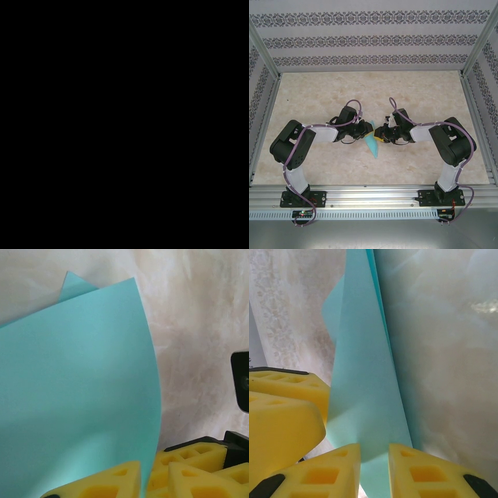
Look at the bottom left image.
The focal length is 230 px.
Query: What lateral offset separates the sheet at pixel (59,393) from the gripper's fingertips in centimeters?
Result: left: 4.0 cm
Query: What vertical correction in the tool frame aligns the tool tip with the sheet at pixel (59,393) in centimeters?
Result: up: 2.9 cm
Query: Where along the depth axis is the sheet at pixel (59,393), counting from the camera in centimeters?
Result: 9.4 cm
